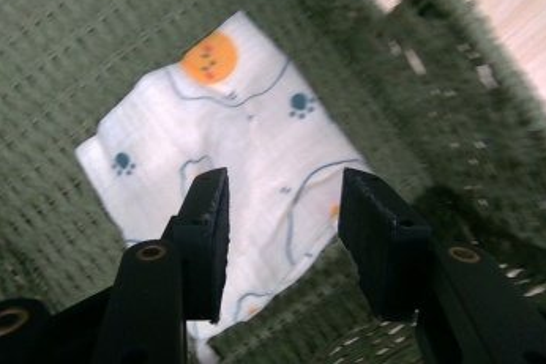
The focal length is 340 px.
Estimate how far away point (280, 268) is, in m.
0.20
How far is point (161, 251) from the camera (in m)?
0.07
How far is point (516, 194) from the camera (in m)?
0.14
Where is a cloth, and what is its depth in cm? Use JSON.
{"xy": [224, 109], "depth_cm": 20.4}
